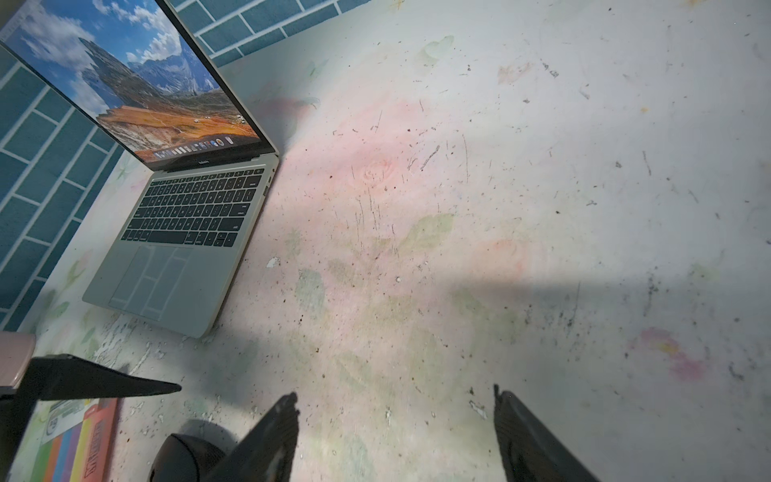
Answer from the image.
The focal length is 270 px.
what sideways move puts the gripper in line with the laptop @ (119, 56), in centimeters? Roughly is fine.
Left 29cm

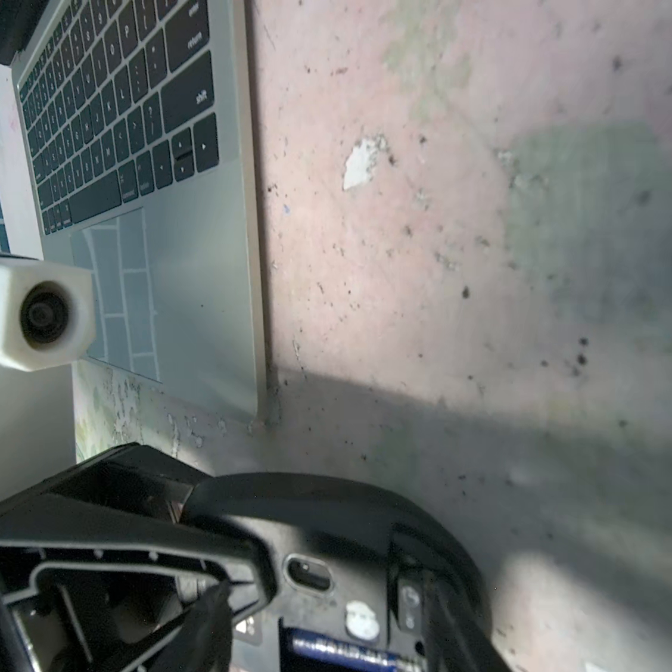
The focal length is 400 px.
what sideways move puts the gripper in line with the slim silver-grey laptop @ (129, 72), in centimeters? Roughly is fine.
Left 9cm

